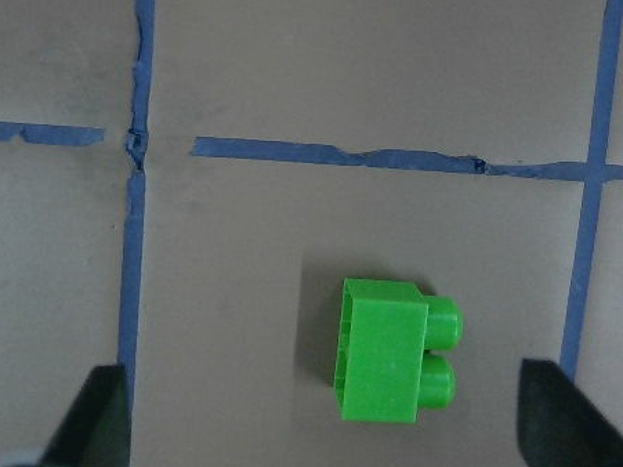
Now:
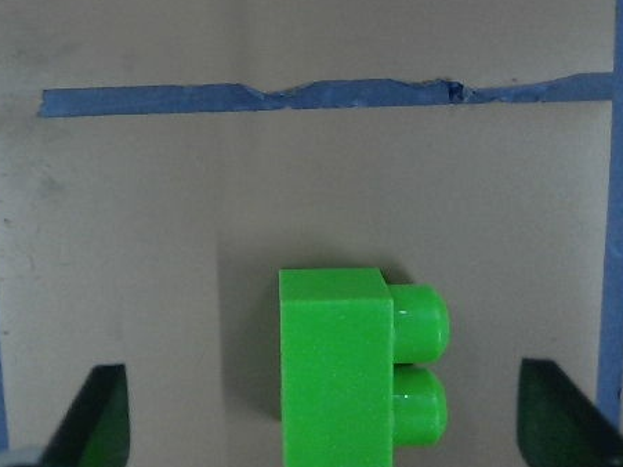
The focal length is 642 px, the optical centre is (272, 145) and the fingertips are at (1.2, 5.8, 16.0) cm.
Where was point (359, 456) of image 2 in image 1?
[394, 411]
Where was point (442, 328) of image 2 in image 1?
[458, 327]
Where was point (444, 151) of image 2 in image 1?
[467, 205]
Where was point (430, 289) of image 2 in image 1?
[451, 300]
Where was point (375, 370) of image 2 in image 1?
[411, 353]
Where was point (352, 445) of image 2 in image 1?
[390, 403]
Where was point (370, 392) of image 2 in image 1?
[406, 367]
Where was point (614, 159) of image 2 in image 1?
[581, 222]
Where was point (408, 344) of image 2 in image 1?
[432, 337]
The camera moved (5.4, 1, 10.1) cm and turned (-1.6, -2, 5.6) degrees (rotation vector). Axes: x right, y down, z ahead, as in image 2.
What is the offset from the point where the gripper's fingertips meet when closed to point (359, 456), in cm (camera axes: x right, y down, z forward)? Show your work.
Match in image 1: (394, 411)
Lens distortion: small
Without the rotation = (394, 411) rotated by (1.6, 2, -5.6) degrees = (440, 378)
Disparity in x = 440 - 359 = 81 px
Pixels from centre = 440 - 272 = 168 px
Depth = (focal length * move right - pixels from centre * move ahead) / disparity = (642 * 5.4 - 168 * 10.1) / 81 = (3466.8 - 1696.8) / 81 = 1770 / 81 = 21.9 cm
Right of the camera = (x - centre x) * depth / focal length = (359 - 272) * 21.9 / 642 = 3.0 cm
Down from the camera = (y - centre y) * depth / focal length = (456 - 145) * 21.9 / 642 = 10.6 cm
From the fingertips = (right, down, depth) - fingertips = (3.0, 10.6, 21.9) - (1.2, 5.8, 16.0) = (1.8, 4.8, 5.9) cm
Would the fingertips close on that exact spot? no
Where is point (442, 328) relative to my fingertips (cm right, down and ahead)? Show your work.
Match in image 1: (458, 327)
Lens distortion: small
Without the rotation = (458, 327) rotated by (1.6, 2, -5.6) degrees = (497, 290)
Disparity in x = 497 - 442 = 55 px
Pixels from centre = 497 - 272 = 225 px
Depth = (focal length * move right - pixels from centre * move ahead) / disparity = (642 * 5.4 - 225 * 10.1) / 55 = (3466.8 - 2272.5) / 55 = 1194.3 / 55 = 21.7 cm
Right of the camera = (x - centre x) * depth / focal length = (442 - 272) * 21.7 / 642 = 5.7 cm
Down from the camera = (y - centre y) * depth / focal length = (328 - 145) * 21.7 / 642 = 6.2 cm
From the fingertips = (right, down, depth) - fingertips = (5.7, 6.2, 21.7) - (1.2, 5.8, 16.0) = (4.5, 0.4, 5.7) cm
Would the fingertips close on that exact spot? no
